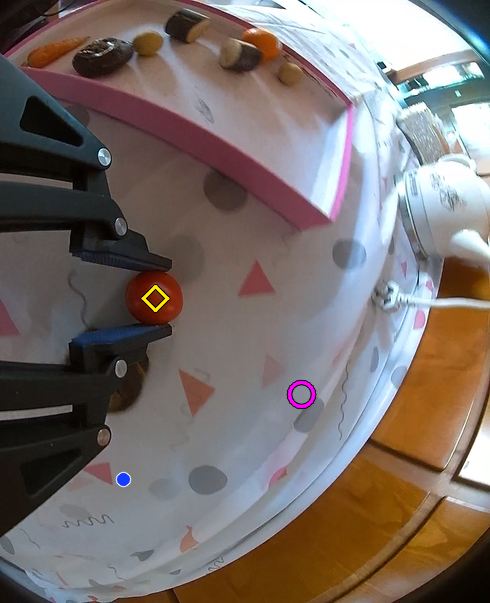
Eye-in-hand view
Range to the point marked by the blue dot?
4.8 inches
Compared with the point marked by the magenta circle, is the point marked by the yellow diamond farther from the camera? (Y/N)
N
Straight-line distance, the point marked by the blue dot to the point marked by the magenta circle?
6.0 inches
